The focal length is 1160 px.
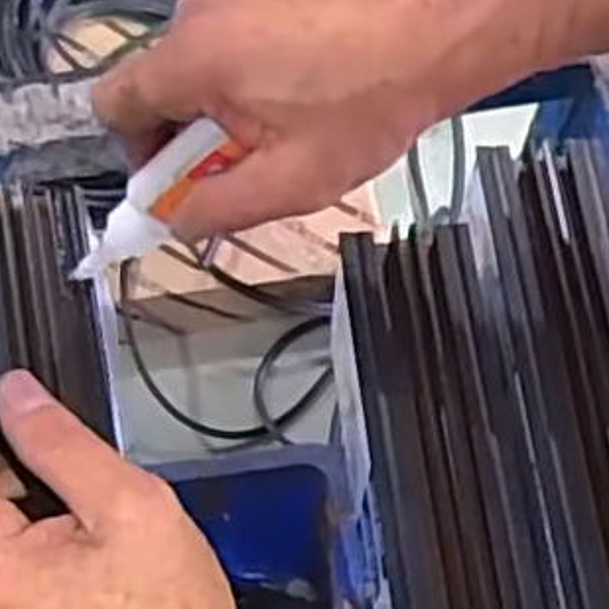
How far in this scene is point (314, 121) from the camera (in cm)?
38.0

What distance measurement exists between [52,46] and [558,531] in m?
1.260

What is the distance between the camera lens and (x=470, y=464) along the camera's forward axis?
454 mm

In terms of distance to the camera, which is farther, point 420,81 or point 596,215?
point 596,215

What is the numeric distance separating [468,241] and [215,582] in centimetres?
19.1

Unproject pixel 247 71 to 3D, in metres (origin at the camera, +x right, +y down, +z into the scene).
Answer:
(-0.018, -0.075, 0.382)

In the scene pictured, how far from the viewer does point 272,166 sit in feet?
1.297

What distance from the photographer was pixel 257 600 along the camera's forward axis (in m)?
1.276

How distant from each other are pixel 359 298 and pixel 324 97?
0.386 ft

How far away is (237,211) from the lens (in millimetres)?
410

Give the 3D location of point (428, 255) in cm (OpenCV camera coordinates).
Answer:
(5.1, -2.0, 48.1)

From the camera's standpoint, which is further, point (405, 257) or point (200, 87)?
point (405, 257)

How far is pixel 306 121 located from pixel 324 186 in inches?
0.92

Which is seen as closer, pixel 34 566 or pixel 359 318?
pixel 34 566

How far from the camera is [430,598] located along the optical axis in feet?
1.407

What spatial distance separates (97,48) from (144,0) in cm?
9.0

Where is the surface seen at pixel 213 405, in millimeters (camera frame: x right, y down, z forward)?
(-114, 127, 1458)

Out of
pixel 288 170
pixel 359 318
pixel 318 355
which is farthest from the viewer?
pixel 318 355

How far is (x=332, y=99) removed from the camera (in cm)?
37.7

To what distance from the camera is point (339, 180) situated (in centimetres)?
39.2

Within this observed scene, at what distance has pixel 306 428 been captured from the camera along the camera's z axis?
4.562ft

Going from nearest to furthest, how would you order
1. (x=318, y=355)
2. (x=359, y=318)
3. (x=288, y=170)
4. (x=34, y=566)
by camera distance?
(x=34, y=566) → (x=288, y=170) → (x=359, y=318) → (x=318, y=355)

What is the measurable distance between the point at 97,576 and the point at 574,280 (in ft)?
0.791
